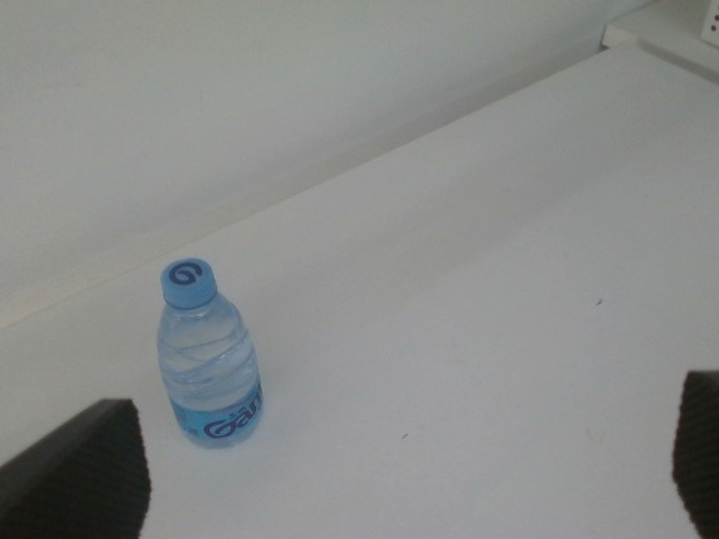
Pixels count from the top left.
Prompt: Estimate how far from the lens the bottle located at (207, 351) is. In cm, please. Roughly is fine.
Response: Maybe 44 cm.

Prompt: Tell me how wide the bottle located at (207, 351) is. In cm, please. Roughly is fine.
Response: Roughly 6 cm.

